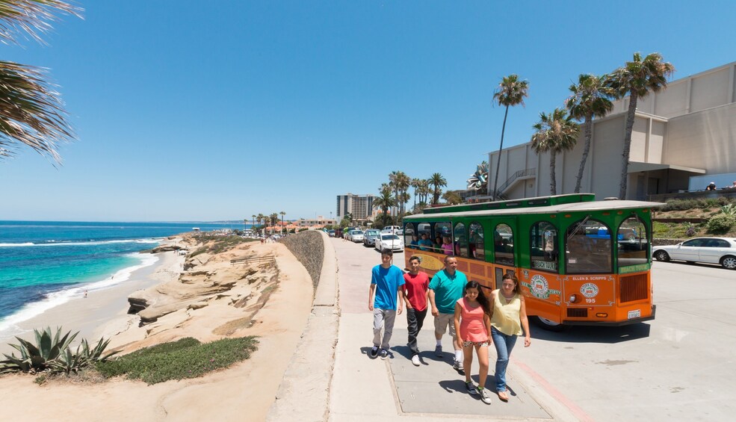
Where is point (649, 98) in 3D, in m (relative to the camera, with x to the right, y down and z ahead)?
(32.45, -13.00, 37.53)

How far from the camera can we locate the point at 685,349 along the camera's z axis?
591 centimetres

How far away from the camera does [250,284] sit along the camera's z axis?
942 inches

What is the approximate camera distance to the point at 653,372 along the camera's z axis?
509cm

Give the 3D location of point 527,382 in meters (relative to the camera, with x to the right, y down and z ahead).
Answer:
(2.21, 2.38, 4.50)

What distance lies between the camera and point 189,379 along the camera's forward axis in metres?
5.70

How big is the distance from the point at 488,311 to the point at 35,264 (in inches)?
2608

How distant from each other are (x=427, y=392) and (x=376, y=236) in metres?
24.1

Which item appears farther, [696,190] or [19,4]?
[696,190]

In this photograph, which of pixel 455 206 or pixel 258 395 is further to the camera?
pixel 455 206

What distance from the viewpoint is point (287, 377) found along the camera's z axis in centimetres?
395

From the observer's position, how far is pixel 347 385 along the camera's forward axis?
4.17 metres

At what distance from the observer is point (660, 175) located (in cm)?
3061

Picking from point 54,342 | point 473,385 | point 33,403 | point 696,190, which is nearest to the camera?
point 473,385

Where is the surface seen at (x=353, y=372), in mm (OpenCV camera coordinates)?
(-200, 2270, 4582)

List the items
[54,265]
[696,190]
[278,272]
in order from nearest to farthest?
1. [278,272]
2. [696,190]
3. [54,265]

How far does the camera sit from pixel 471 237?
8.59 meters

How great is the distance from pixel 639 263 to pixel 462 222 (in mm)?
3822

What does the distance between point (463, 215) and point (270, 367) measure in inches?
236

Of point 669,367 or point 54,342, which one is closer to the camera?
point 669,367

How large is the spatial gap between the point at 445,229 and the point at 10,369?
10.5m

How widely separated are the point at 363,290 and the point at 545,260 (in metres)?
5.87

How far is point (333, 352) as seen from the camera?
4.89 metres
